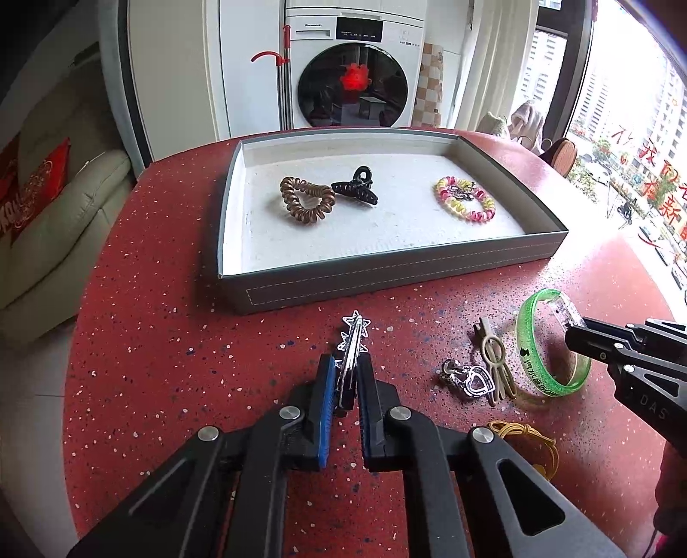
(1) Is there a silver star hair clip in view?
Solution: yes
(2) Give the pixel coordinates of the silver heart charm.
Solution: (466, 380)
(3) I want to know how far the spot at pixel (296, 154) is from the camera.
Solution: 0.275 meters
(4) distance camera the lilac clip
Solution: not in view
